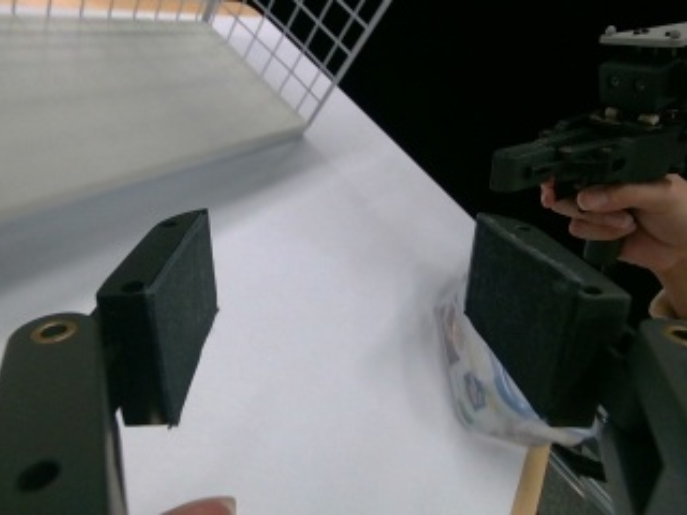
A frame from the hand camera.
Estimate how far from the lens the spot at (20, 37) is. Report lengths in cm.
It's roughly 29.8 centimeters from the lens.

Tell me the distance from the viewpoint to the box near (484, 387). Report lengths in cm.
About 31.2 centimeters.

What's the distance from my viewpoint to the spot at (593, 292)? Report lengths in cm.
8.1 centimeters or so.

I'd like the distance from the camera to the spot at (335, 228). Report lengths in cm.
It's about 38.7 centimeters away.

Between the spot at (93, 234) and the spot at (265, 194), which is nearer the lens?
Going with the spot at (93, 234).

